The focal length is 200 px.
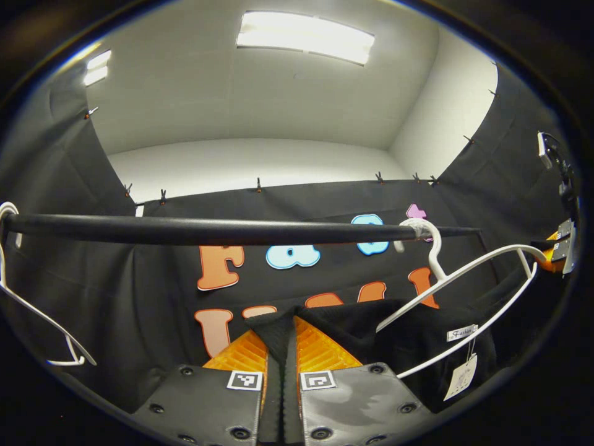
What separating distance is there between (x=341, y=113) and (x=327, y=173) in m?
0.840

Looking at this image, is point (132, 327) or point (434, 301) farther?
point (434, 301)

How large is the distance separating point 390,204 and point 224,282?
35.65 inches

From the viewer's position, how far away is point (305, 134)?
192.3 cm

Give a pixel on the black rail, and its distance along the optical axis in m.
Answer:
[210,230], 0.095 m

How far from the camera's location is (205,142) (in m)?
1.632

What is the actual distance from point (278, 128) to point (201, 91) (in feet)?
2.890

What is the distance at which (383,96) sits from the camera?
1.565 m

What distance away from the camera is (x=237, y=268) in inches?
27.13

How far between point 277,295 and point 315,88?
1875 mm

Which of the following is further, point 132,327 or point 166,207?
point 166,207

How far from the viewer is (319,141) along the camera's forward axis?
6.542 ft

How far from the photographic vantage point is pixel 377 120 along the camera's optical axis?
185.3cm

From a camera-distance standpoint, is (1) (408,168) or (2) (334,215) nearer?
(2) (334,215)

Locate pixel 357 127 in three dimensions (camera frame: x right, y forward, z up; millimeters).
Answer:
(704, 1922, 1217)

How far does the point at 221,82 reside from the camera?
3.808 ft

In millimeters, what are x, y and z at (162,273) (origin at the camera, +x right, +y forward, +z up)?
(-556, 662, -239)

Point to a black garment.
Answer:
[382, 334]

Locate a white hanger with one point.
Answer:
(464, 267)

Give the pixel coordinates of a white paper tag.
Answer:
[460, 378]

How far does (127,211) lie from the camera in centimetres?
69.3
